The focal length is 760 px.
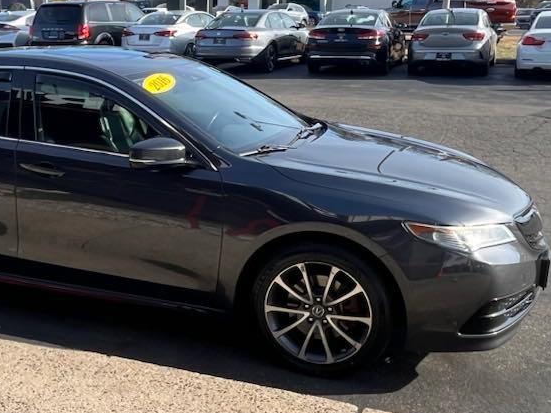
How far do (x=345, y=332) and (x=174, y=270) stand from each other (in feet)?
3.01

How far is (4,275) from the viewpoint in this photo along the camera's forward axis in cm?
431

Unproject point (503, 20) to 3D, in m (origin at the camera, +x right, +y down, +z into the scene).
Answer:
(9.38, -7.73, 33.05)

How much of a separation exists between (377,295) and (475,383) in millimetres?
723

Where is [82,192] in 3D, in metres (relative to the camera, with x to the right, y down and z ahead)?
(-1.04, -0.08, 4.02)

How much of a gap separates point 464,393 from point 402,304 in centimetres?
55

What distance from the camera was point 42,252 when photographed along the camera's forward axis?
4.17 meters

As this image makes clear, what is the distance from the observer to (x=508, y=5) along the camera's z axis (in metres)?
32.8

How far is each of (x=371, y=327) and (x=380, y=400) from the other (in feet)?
1.13

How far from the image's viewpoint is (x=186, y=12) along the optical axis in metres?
21.1

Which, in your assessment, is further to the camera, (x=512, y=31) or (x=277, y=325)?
(x=512, y=31)

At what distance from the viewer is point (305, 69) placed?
20221 mm

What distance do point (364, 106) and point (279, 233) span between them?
986 centimetres

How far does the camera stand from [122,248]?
13.1 feet

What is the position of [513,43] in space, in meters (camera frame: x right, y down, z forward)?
(7.97, -5.51, 26.93)

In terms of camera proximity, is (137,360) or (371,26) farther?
(371,26)

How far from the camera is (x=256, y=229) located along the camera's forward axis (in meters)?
3.75

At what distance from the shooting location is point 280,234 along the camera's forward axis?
12.2 feet

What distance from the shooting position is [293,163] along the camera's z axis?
3.93 m

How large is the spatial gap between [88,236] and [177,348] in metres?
0.78

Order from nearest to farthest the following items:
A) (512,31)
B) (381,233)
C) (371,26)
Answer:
(381,233) < (371,26) < (512,31)

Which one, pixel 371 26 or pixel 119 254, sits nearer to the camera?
pixel 119 254

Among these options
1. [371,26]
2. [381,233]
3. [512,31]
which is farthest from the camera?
[512,31]
